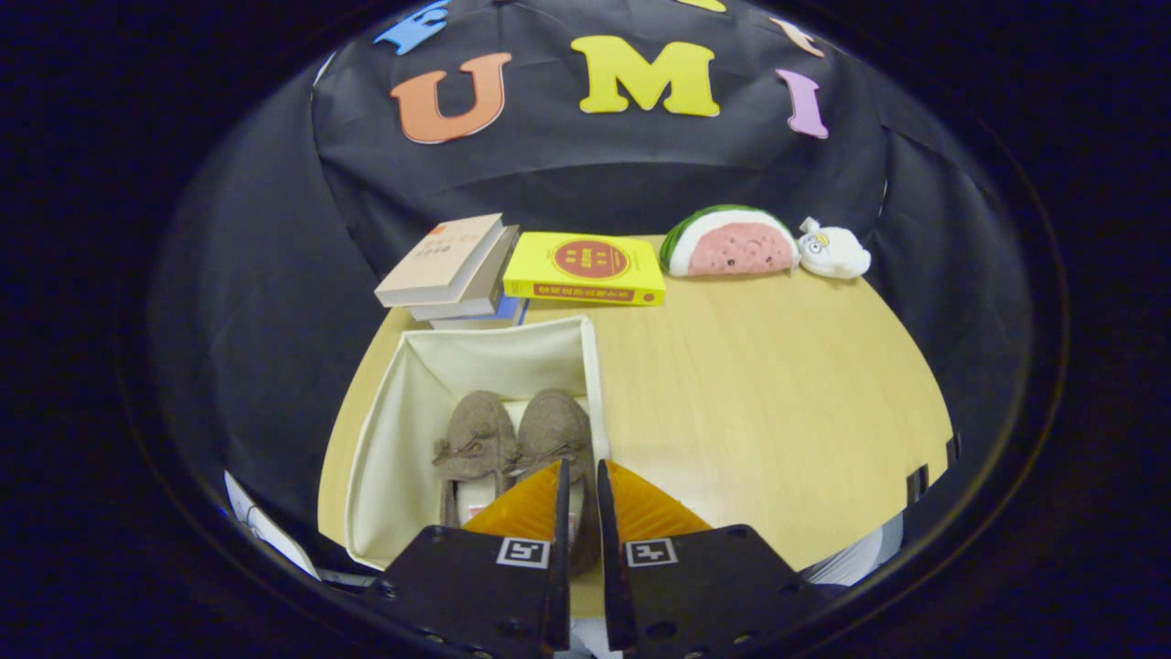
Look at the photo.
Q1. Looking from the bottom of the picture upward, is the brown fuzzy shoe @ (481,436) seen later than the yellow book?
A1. no

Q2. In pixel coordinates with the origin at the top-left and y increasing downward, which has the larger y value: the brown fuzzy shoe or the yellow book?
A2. the brown fuzzy shoe

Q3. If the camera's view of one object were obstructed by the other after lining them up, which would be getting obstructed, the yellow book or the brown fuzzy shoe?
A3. the yellow book

